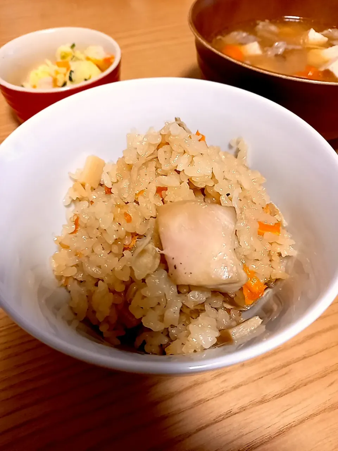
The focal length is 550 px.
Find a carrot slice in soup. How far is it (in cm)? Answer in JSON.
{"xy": [310, 73], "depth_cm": 29.9}
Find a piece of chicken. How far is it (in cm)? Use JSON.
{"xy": [200, 245], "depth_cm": 20.1}
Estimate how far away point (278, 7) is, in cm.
33.3
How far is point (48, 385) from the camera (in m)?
0.21
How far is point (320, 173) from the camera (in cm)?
21.3
